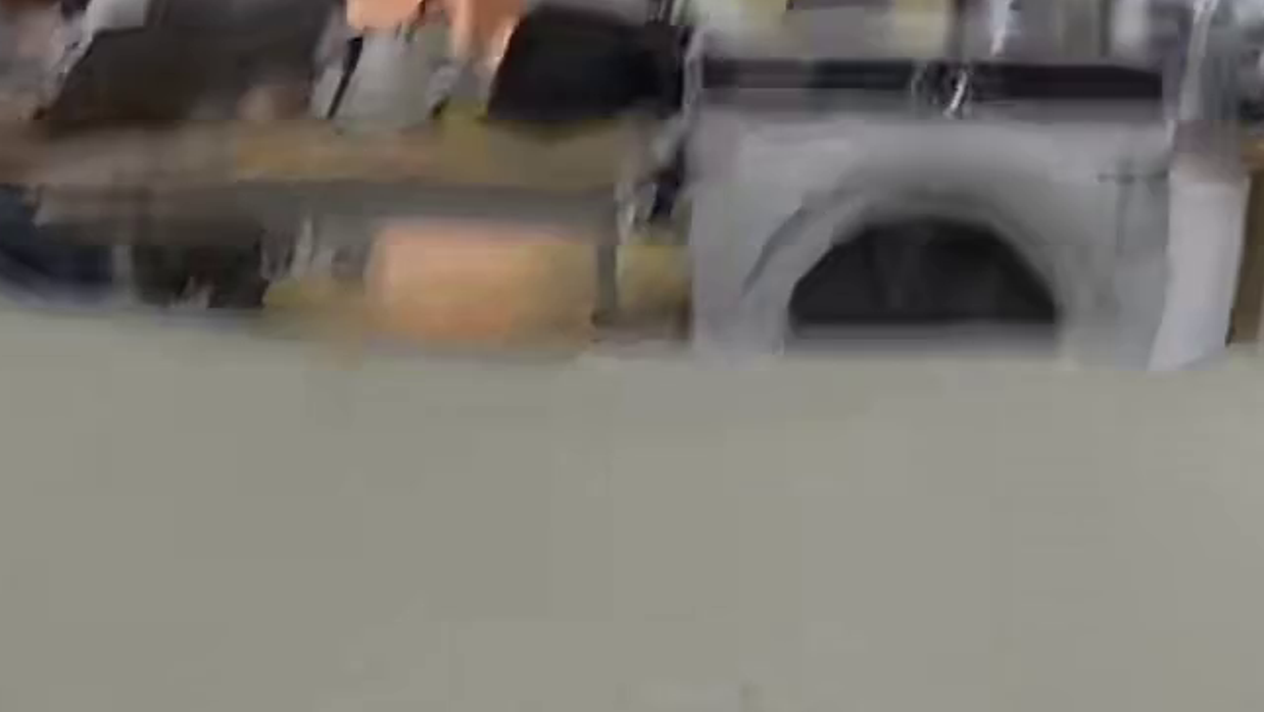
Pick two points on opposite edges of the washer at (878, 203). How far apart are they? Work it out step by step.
Actual size ≈ 58.4 cm
Opposite edges: (688, 198), (1168, 212)
Size in pixels = √((1168 − 688)² + (212 − 198)²) = 480 px
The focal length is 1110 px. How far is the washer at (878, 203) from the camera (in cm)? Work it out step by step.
Depth = focal length × actual size ÷ size in pixels = 1110 × 58.4 ÷ 480 = 135.1 cm
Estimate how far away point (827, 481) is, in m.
0.731
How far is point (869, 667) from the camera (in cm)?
50.3
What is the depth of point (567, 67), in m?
1.268
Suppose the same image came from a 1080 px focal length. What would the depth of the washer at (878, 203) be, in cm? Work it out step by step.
Depth = focal length × actual size ÷ size in pixels = 1080 × 58.4 ÷ 480 = 131.4 cm
